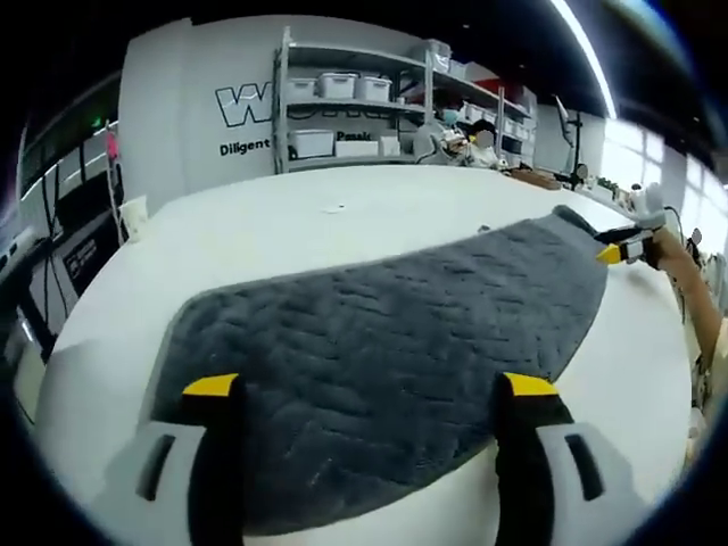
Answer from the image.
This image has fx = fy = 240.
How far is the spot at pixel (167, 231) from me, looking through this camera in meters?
0.35
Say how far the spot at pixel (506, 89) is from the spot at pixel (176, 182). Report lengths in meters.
5.45
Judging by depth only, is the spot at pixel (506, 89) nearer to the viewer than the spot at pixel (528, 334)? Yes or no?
no
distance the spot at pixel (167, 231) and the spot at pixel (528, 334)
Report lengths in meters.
0.57
